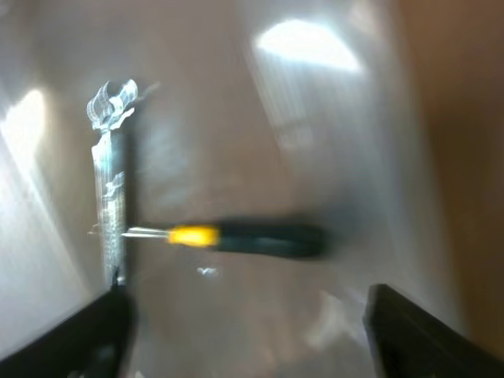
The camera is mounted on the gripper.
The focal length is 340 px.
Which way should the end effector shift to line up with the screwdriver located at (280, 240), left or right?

Right

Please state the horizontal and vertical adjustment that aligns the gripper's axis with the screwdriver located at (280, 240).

0.8 inches right, 2.4 inches down

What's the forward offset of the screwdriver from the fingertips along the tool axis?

Approx. 5.0 inches

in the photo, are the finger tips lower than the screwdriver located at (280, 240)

Yes

